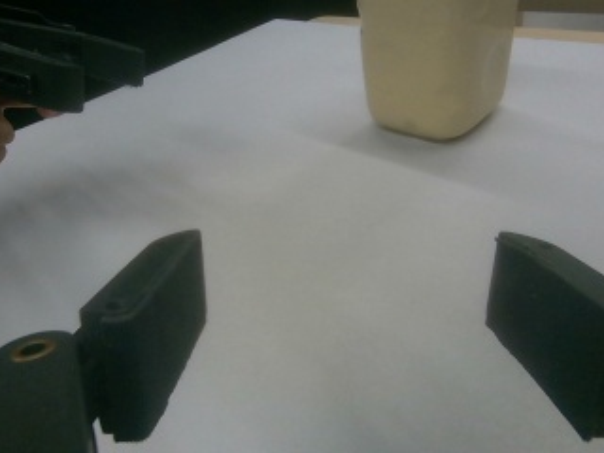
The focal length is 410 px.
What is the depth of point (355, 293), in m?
0.201
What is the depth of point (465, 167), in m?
0.266
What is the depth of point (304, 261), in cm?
22.4
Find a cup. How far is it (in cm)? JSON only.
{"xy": [438, 61], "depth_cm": 24.9}
